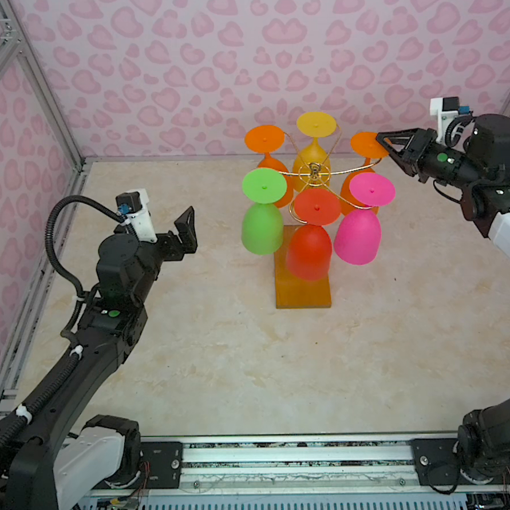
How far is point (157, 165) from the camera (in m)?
1.220
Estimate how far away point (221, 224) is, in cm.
108.2
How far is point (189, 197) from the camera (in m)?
1.140
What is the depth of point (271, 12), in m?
0.948
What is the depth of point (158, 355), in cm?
87.6
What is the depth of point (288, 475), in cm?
73.9
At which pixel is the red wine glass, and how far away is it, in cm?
(310, 244), 74.0 cm
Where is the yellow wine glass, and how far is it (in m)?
(312, 169), 0.755 m
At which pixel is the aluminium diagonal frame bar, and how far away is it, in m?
(2, 50), 0.888 m
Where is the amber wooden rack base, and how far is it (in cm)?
(290, 291), 94.1 cm
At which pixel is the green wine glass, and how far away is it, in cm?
(263, 218), 77.1 cm
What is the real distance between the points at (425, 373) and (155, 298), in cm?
58.4
